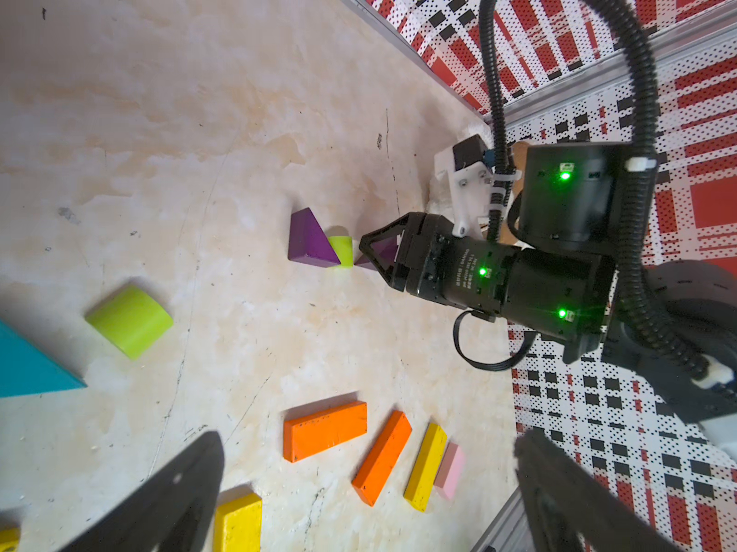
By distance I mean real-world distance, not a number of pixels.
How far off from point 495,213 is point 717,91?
0.547 meters

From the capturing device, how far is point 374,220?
0.380 metres

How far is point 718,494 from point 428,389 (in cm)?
49.0

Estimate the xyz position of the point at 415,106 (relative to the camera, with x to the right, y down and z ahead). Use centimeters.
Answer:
(7.1, -24.1, 47.1)

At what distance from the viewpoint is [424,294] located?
0.258 meters

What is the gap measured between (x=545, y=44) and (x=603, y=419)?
643 mm

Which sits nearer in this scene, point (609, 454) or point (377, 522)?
point (377, 522)

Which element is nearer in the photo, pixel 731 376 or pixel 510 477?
pixel 731 376

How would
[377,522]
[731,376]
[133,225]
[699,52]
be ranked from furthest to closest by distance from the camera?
[699,52] → [377,522] → [133,225] → [731,376]

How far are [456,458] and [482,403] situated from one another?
135mm

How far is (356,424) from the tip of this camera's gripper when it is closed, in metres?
0.236

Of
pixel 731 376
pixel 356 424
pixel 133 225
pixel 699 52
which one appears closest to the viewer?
pixel 731 376

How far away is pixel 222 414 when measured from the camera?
236mm

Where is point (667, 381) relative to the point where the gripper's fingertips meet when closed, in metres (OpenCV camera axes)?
(0.155, 0.002, 0.066)

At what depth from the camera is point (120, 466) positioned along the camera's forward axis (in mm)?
191

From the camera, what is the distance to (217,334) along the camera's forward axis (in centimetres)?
23.9

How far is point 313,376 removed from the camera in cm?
29.8

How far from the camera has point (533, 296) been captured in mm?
211

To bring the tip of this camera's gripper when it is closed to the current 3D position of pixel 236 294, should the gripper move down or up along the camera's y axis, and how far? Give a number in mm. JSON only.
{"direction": "up", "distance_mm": 36}

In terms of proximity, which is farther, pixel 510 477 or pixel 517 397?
pixel 517 397

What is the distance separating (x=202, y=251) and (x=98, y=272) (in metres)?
0.062

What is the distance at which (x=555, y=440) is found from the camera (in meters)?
0.638

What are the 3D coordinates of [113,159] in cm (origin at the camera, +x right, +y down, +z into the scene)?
(-16.6, -7.1, 20.0)

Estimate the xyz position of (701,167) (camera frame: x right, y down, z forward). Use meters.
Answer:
(0.541, -0.165, 0.503)

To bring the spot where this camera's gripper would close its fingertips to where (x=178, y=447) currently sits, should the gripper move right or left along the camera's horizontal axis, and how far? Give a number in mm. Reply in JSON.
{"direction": "left", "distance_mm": 131}

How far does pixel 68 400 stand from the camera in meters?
0.177

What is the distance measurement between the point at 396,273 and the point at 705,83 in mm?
639
